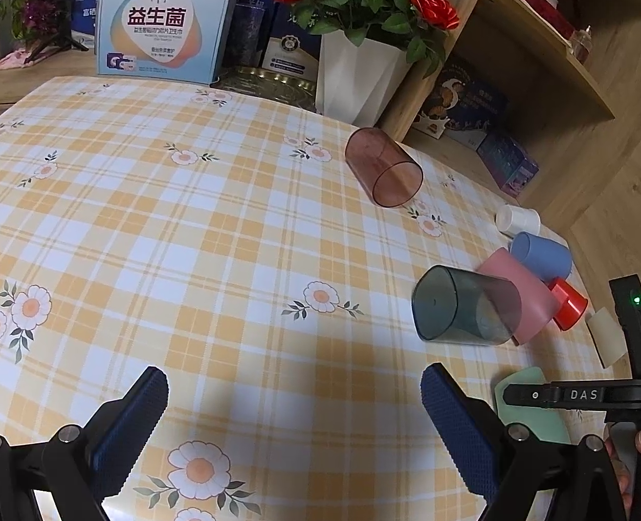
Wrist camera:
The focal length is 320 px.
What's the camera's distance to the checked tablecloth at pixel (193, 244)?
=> 25 cm.
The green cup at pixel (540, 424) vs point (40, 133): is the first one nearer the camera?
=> Yes.
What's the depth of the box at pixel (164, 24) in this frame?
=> 41 cm.
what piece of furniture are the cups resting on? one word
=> Table
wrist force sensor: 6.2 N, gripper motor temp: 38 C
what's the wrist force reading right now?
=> The wrist force sensor reads 6.2 N.
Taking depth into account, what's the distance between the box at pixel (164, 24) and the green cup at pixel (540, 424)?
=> 80 cm.
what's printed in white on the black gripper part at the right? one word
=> LEJU
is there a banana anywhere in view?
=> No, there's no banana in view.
